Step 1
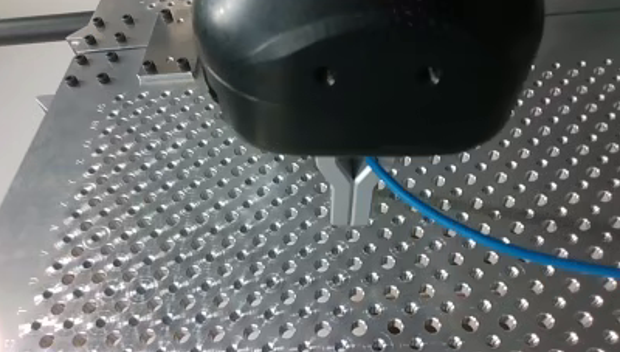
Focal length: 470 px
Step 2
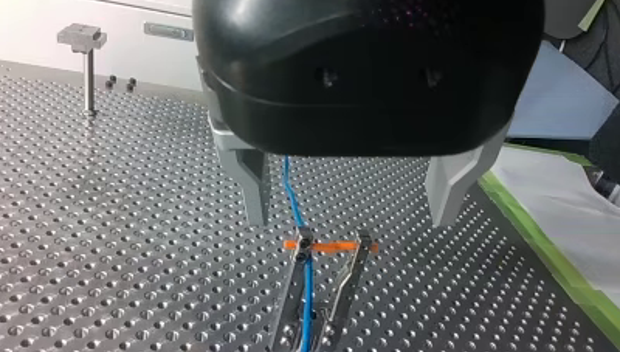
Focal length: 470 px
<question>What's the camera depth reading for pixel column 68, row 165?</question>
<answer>Approximately 50.7 cm.</answer>
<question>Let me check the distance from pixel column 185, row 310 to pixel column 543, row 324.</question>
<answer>Approximately 32.5 cm.</answer>
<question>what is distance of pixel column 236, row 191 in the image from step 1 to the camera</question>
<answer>Approximately 33.1 cm.</answer>
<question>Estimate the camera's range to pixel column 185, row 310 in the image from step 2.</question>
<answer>Approximately 35.6 cm.</answer>
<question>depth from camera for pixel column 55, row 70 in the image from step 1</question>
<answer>Approximately 158.1 cm.</answer>
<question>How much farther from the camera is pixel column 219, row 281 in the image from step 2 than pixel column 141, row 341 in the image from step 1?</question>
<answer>12.7 cm.</answer>
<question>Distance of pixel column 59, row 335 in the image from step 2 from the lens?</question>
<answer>Approximately 31.5 cm.</answer>
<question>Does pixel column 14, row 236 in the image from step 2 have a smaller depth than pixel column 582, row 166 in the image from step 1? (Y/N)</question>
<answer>N.</answer>
